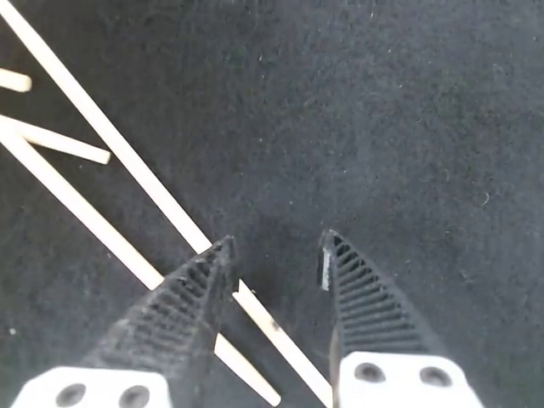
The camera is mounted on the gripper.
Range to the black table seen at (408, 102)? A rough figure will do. 0.15 m
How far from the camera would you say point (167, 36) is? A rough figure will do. 0.14 m
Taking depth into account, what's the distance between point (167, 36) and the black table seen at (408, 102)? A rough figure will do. 0.09 m
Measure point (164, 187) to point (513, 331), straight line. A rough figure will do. 0.14 m
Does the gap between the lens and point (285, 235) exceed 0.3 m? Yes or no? No
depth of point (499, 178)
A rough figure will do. 0.15 m
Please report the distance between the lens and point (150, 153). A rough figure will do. 0.14 m
